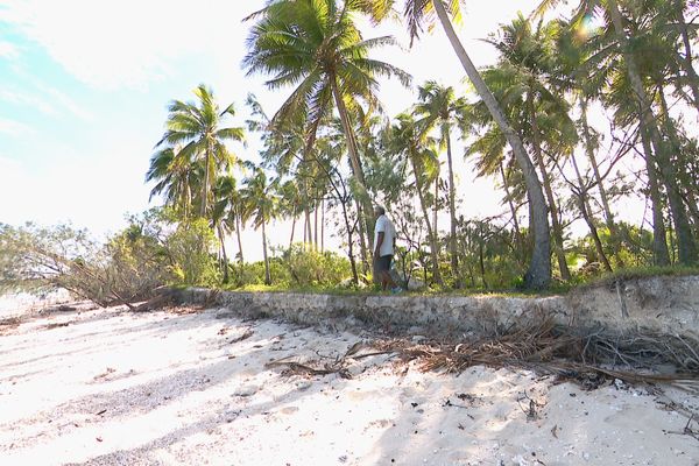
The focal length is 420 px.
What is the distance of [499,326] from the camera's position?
5.22m

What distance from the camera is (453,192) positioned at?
9430 millimetres

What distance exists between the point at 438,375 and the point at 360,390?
800mm

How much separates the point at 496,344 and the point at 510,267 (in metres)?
4.18

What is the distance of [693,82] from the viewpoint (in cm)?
599

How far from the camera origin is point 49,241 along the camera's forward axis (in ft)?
45.0

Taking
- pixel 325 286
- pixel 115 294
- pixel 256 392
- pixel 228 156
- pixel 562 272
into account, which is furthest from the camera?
pixel 228 156

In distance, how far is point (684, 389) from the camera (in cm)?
319

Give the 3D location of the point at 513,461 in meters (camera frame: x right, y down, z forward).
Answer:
(1.04, 1.46, 2.65)

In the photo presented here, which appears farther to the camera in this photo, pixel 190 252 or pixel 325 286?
pixel 190 252

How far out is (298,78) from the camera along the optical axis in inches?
489

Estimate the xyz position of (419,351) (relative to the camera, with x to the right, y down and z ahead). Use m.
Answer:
(0.83, 1.39, 4.91)

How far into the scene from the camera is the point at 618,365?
3.96 m

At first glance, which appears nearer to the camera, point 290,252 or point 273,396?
point 273,396

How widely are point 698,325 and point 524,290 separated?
3251 millimetres

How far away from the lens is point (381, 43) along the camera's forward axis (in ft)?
37.4

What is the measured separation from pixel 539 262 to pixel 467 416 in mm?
4778

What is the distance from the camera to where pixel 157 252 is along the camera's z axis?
19047 mm

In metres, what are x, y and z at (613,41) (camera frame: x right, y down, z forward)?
(5.22, -3.79, 8.26)

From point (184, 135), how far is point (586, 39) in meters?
17.7

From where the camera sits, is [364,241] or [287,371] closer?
[287,371]

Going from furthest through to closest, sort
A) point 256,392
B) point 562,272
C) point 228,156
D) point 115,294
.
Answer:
point 228,156 → point 115,294 → point 562,272 → point 256,392

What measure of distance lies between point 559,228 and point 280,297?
629 cm
